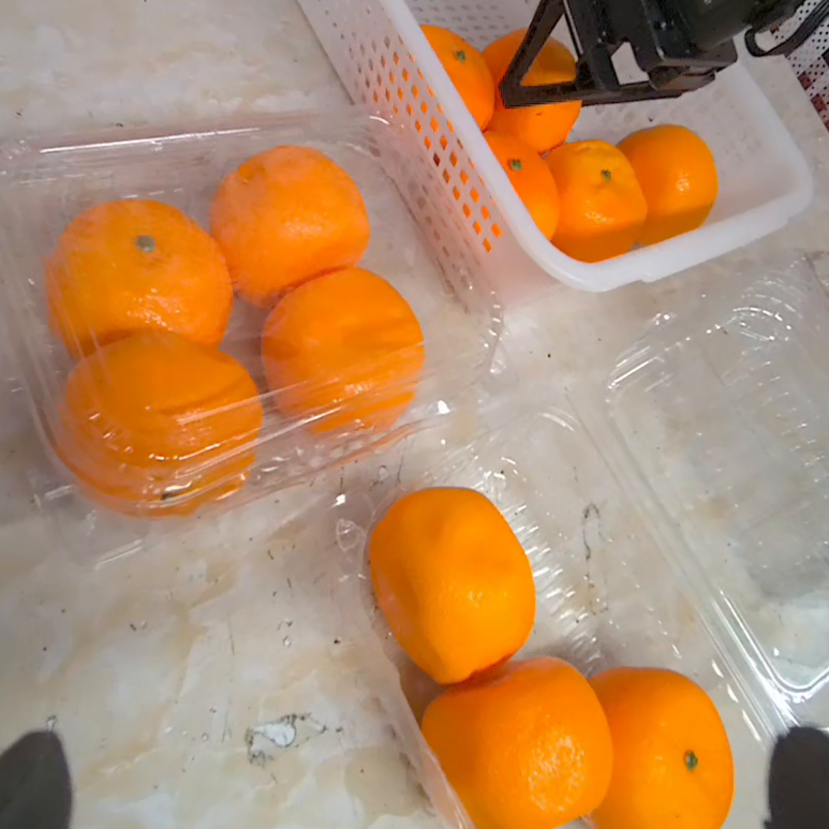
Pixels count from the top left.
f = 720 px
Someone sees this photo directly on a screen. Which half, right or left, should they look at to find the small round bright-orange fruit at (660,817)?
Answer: Right.
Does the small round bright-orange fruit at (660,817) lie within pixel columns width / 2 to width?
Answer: Yes.
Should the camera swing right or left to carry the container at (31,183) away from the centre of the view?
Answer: Right.
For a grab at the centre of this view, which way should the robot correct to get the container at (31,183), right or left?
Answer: Left.
